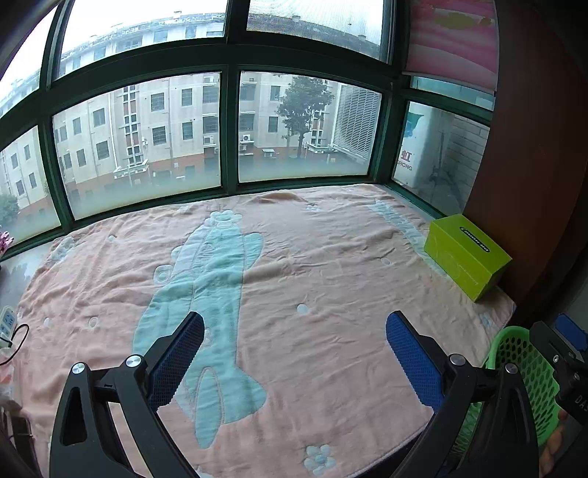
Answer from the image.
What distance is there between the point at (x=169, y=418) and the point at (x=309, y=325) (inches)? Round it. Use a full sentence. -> Measured in 3D, the distance from the point at (x=169, y=418) to the point at (x=309, y=325) is 10 in.
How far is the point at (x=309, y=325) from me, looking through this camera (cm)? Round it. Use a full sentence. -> From where the picture was taken, the point at (x=309, y=325) is about 34 cm away.
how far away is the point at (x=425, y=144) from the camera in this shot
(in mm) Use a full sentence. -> The estimated depth of the point at (x=425, y=144) from the camera is 882 mm.
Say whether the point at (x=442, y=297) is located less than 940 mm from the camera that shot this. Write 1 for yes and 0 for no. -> 1
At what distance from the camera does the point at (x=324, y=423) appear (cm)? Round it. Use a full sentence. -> From the lens, the point at (x=324, y=423) is about 22 cm away.
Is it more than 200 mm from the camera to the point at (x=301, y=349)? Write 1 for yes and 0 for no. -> 1
